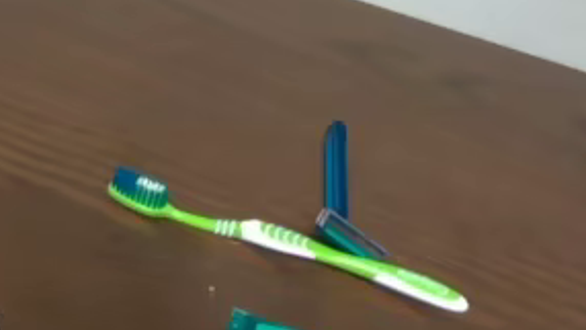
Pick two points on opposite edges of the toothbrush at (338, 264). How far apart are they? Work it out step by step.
Actual size: about 18.4 cm
Edge pixels: (112, 182), (465, 311)
Size in pixels = sqrt((465 - 112)^2 + (311 - 182)^2) = 376 px
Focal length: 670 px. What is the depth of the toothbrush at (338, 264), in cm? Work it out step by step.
Depth = focal length * actual size / size in pixels = 670 * 18.4 / 376 = 32.8 cm
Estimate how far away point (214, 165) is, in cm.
37.4
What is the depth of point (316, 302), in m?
0.311
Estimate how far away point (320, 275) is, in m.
0.325
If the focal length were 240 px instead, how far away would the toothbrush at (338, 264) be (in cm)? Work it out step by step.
Depth = focal length * actual size / size in pixels = 240 * 18.4 / 376 = 11.7 cm
